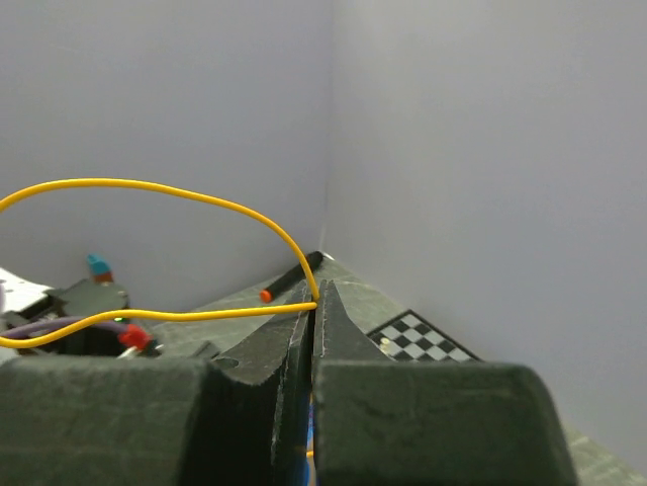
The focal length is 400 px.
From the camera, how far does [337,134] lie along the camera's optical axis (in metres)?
1.075

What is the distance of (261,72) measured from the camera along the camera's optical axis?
893mm

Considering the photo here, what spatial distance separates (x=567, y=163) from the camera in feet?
2.134

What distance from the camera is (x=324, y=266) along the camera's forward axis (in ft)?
3.931

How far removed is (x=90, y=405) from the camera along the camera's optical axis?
32mm

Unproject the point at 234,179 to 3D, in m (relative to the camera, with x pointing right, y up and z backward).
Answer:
(-0.236, 0.149, -0.963)

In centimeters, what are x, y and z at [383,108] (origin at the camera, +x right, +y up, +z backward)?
(12.2, 30.7, -92.2)

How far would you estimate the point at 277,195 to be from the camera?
3.532 feet

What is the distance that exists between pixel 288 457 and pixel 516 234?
2.548ft

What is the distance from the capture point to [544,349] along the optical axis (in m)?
0.777

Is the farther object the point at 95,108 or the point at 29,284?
the point at 95,108

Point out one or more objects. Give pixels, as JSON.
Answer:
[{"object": "orange-yellow wire", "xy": [152, 184]}]

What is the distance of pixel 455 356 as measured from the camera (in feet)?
2.909

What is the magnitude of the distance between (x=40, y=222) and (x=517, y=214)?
2.907 feet

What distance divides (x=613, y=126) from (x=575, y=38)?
0.469 feet

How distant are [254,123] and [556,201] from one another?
0.660 metres

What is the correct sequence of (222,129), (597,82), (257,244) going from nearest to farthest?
(597,82)
(222,129)
(257,244)

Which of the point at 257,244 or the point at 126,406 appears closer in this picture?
the point at 126,406
